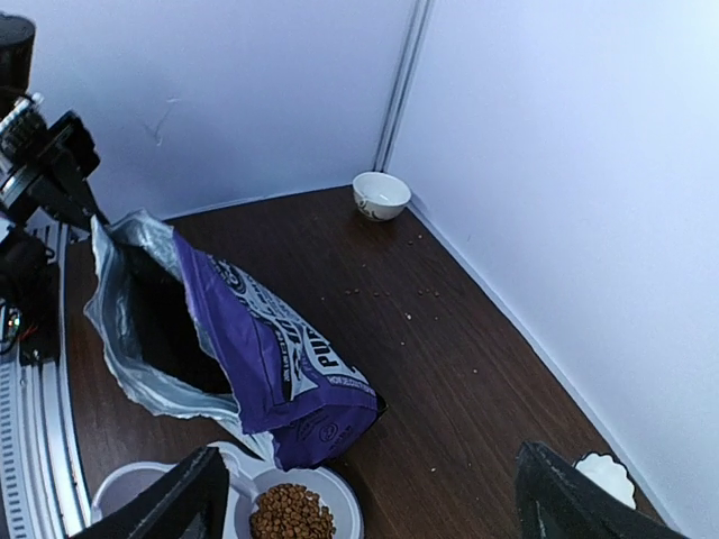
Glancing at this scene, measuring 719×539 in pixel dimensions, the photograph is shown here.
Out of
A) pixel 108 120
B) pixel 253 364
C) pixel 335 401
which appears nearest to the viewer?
pixel 253 364

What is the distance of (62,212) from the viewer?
22.8 cm

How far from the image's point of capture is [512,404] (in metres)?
0.53

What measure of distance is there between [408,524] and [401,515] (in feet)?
0.05

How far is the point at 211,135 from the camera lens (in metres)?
0.66

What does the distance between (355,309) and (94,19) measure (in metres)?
0.63

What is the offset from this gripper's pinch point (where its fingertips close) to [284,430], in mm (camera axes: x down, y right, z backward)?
(73, -64, -181)

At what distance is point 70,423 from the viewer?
0.36 meters

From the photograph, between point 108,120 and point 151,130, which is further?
point 151,130

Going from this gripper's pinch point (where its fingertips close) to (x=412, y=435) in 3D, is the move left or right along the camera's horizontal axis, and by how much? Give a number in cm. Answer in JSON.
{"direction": "right", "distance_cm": 6.2}

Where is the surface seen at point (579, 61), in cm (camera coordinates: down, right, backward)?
(-30.7, 32.0, -45.1)

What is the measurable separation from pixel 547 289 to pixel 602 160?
0.24 metres

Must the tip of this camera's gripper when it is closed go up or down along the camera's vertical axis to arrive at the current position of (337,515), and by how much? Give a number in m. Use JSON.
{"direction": "down", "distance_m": 0.219}

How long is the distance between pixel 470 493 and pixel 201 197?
2.360ft

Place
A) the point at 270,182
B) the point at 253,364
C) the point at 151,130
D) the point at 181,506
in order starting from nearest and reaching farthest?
the point at 181,506 → the point at 253,364 → the point at 151,130 → the point at 270,182

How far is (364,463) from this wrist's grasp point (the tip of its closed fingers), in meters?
0.39

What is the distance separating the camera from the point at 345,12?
0.61m

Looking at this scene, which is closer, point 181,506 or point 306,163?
point 181,506

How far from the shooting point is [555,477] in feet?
0.23

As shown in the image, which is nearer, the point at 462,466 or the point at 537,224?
the point at 462,466

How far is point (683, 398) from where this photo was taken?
1.326 ft

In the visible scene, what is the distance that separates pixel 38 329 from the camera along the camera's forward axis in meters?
0.42

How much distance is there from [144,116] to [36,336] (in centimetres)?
40.6

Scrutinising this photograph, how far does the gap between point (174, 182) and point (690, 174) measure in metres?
0.86

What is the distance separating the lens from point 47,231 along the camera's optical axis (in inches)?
21.98

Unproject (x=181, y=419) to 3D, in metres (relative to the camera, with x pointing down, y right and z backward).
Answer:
(0.191, -0.230, -0.414)

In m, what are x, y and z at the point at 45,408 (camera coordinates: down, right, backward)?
(0.188, -0.425, -0.358)
